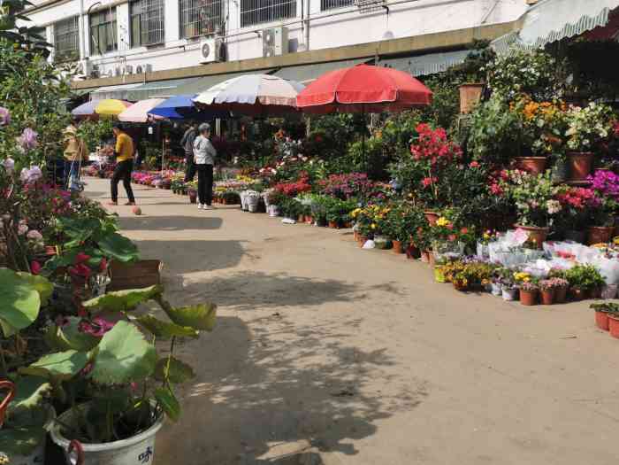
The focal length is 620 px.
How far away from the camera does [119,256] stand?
184 inches

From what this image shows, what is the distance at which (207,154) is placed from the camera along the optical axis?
12773mm

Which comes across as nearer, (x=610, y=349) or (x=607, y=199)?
(x=610, y=349)

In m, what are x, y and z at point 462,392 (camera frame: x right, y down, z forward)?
(1.04, 1.09, 4.20)

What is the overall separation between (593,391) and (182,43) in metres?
22.8

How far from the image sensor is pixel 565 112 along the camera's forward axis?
28.4 ft

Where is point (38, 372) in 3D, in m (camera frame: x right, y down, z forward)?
(-1.13, 0.58, 2.57)

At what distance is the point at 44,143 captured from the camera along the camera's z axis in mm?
5047

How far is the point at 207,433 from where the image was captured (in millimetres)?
3627

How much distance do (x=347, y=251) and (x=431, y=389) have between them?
4.73 metres

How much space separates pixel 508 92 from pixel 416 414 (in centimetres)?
708

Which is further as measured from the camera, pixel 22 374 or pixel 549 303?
pixel 549 303

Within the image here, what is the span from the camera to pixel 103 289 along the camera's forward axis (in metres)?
5.12

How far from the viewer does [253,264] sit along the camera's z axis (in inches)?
316

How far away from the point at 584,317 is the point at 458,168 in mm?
3147

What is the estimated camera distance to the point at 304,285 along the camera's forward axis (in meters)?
6.99

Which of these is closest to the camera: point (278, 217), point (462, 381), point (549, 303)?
point (462, 381)

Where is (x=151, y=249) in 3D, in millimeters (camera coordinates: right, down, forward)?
(-2235, 238, 8727)

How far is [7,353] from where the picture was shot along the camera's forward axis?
119 inches

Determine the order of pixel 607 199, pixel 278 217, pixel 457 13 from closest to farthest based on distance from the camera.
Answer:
pixel 607 199, pixel 278 217, pixel 457 13

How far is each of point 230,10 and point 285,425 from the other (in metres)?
20.4

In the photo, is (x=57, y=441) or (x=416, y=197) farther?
(x=416, y=197)

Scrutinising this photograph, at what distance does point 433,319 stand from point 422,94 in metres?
6.30
